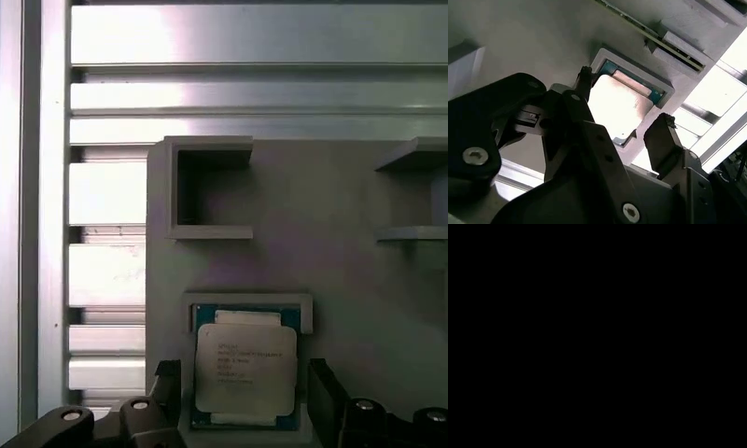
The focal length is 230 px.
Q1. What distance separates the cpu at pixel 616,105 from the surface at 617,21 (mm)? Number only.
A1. 54

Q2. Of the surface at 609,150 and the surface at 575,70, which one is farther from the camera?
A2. surface at 575,70

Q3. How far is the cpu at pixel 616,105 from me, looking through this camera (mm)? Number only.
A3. 156

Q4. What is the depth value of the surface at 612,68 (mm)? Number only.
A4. 146

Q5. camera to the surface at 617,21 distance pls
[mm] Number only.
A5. 142

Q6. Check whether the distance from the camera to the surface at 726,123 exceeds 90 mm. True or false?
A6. True.

